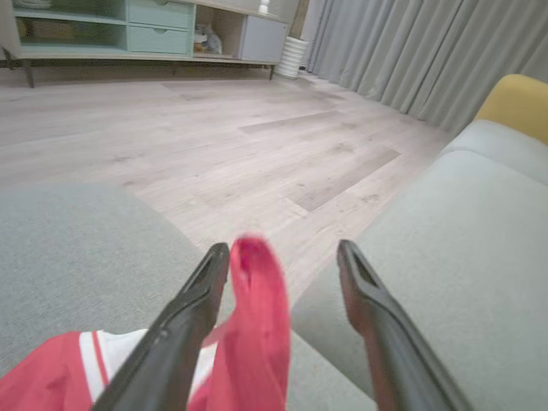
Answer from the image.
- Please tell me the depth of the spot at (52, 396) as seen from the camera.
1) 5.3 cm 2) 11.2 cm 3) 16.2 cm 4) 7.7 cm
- 3
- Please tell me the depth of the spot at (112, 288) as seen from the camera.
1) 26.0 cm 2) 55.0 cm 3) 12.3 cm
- 1
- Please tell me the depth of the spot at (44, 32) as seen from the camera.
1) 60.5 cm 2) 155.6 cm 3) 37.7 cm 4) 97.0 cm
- 2
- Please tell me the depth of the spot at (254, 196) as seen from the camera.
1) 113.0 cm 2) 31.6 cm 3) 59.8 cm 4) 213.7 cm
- 1
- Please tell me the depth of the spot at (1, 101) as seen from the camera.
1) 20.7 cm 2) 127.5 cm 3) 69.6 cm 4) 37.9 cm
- 2
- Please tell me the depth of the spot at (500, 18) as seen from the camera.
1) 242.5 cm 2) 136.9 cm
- 1
